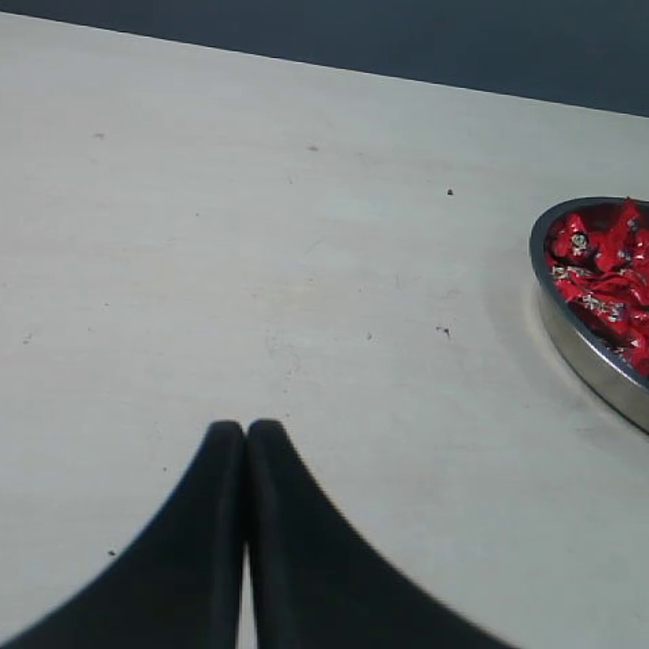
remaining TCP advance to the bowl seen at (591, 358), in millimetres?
235 millimetres
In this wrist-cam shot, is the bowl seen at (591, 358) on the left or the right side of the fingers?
right
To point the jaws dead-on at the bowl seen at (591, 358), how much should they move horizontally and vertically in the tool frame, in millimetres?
right by 195 millimetres and down by 92 millimetres
